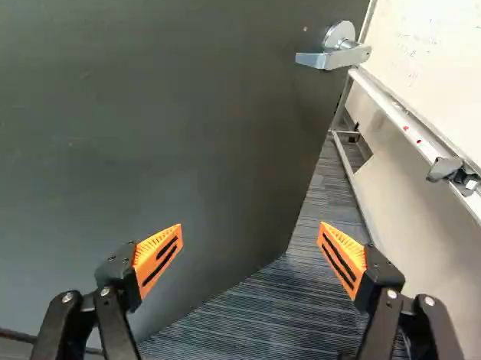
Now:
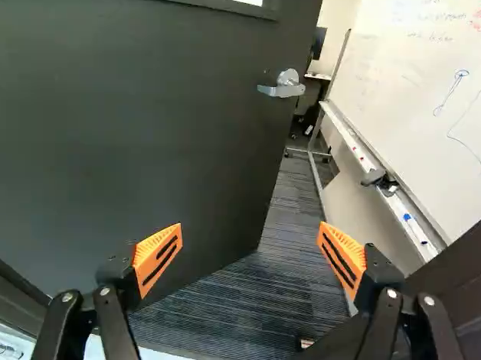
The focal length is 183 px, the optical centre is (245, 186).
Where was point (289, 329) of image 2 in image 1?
[330, 345]
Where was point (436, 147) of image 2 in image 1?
out of view
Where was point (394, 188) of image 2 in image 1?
[474, 183]
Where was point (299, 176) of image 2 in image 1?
[323, 161]
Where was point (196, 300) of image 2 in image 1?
[225, 315]
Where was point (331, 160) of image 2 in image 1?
[359, 138]
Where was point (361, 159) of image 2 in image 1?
[419, 142]
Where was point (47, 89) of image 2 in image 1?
out of view
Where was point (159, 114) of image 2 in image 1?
[151, 118]
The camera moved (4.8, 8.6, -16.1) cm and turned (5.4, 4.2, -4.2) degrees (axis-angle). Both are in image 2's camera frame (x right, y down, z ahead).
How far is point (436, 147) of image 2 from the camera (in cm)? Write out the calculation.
In image 1: out of view, so can't triangulate
Depth by eye ≈ 59.6 cm
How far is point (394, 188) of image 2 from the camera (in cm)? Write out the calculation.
In image 1: (474, 183)
Lens distortion: too large to triangulate
Depth by eye ≈ 74.0 cm
